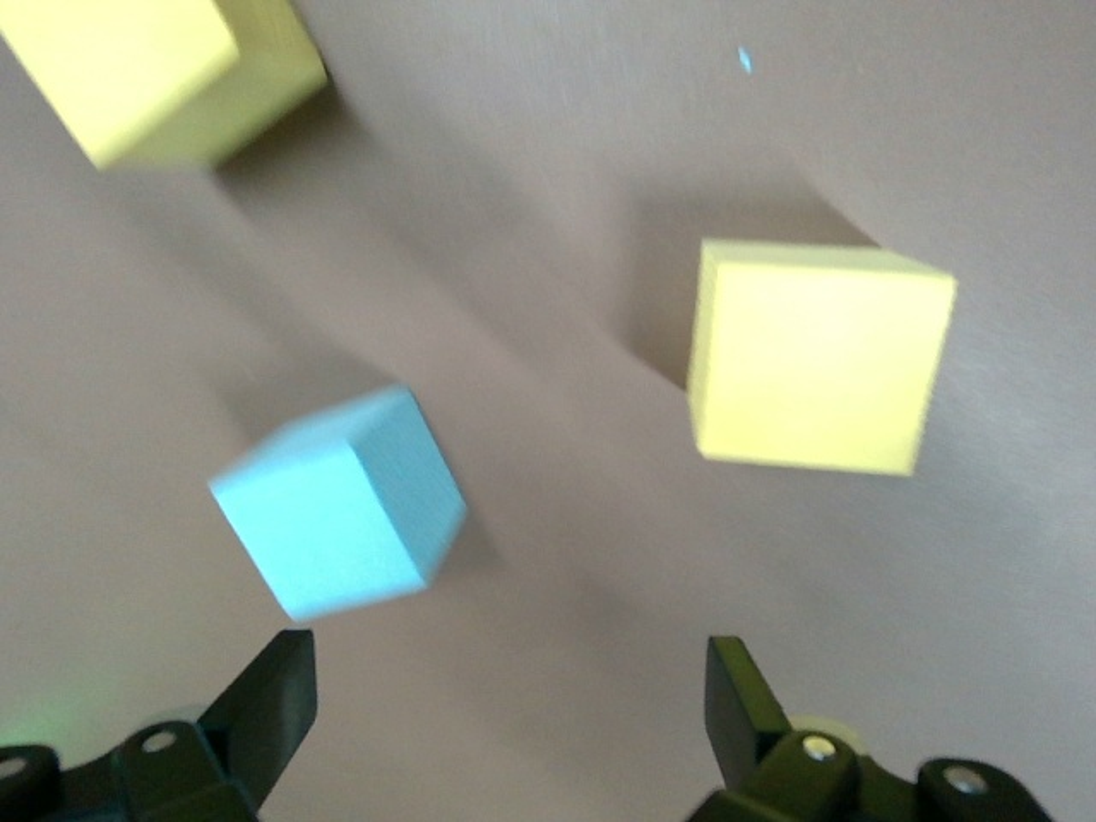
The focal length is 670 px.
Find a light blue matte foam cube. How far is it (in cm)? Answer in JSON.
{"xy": [345, 506], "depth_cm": 23.5}
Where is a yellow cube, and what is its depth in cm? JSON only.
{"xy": [149, 81], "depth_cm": 19.4}
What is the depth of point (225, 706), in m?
0.116
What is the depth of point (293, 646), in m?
0.139
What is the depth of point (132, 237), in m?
0.274
